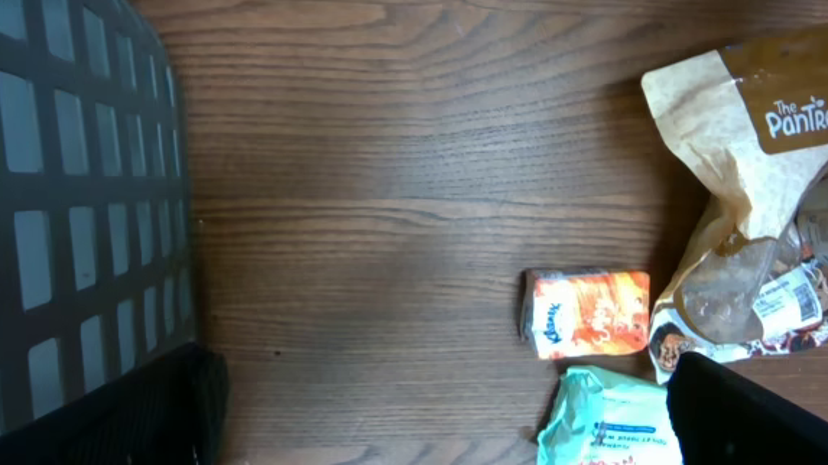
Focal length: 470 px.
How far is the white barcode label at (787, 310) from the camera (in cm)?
31.3
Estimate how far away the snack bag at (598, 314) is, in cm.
29.5
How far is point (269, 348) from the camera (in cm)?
29.7
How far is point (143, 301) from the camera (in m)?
0.193
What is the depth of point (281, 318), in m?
0.297
